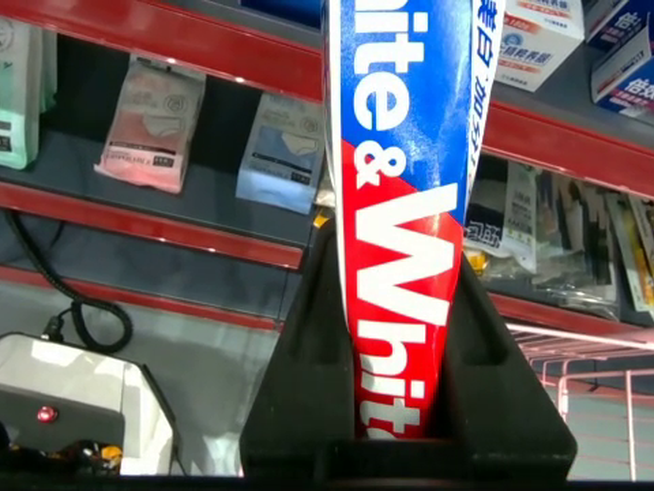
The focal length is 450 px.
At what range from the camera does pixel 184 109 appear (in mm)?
687

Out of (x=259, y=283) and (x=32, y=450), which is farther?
(x=259, y=283)

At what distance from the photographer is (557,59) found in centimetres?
28.9

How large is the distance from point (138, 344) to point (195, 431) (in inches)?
9.42

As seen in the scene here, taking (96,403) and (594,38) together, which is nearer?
(594,38)

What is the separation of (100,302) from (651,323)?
1.14 m

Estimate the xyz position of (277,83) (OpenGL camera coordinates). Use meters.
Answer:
(-0.034, 0.111, -0.307)

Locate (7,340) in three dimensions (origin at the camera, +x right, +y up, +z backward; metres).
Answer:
(-0.573, -0.170, -0.813)

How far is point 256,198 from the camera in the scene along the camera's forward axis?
2.257 ft

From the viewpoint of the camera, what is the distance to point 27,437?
0.79 meters

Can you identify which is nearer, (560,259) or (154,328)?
(560,259)

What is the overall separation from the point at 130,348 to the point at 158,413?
0.859 feet

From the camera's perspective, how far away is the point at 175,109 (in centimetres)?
68.6

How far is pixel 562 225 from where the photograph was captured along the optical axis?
73.6cm

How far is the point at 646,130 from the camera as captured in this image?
33.8 cm

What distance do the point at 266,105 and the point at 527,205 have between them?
0.45m

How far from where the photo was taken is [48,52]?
649 mm
